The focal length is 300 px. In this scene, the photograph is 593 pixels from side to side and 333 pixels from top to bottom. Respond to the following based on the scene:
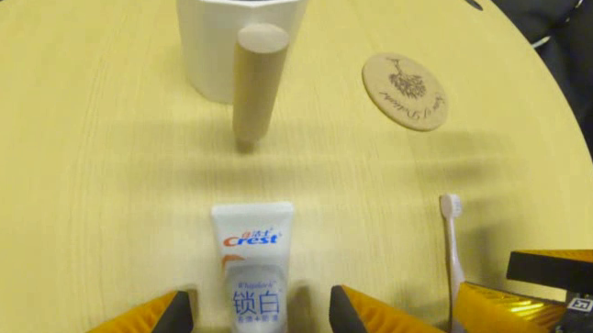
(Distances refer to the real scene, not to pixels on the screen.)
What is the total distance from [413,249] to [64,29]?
1.325 ft

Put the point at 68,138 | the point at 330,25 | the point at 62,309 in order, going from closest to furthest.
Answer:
1. the point at 62,309
2. the point at 68,138
3. the point at 330,25

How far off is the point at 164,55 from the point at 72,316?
24.0cm

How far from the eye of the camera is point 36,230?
0.137m

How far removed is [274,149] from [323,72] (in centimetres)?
9.6

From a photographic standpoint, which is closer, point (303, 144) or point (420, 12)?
point (303, 144)

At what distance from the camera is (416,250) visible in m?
0.198

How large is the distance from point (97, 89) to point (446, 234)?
31.0 cm

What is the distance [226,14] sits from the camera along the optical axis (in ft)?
0.419

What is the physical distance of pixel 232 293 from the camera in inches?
5.58

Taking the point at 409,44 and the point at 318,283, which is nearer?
the point at 318,283

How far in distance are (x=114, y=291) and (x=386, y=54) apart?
0.325 metres

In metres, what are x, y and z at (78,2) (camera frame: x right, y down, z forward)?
(-0.250, -0.231, 0.224)

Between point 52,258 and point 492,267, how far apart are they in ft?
1.151

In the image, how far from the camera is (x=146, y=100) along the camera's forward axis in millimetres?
195

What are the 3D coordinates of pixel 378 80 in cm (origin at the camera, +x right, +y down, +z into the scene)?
(7.6, -8.9, 25.1)

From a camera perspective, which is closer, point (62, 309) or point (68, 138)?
point (62, 309)

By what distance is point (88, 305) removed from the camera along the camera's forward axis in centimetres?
13.1

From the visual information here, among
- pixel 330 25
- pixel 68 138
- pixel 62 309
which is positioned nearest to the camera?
pixel 62 309

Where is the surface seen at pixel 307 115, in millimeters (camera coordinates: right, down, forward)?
(9, -44, 219)

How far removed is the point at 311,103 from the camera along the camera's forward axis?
8.85 inches

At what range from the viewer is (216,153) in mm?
192

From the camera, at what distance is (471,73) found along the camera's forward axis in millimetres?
308
